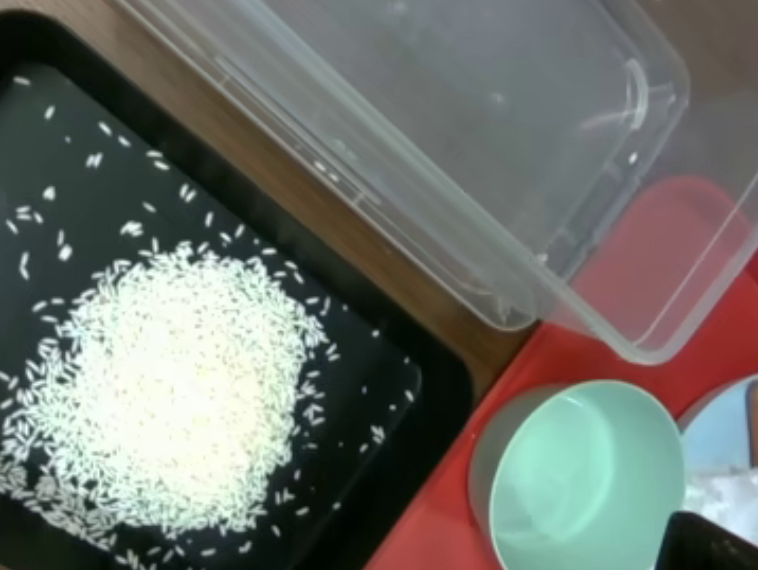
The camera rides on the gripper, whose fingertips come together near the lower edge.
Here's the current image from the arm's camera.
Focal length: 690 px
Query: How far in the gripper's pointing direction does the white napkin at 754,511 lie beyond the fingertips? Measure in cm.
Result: 21.6
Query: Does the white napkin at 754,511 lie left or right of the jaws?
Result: right
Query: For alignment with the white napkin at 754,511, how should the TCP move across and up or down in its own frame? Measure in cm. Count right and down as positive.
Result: [23.3, 19.4]
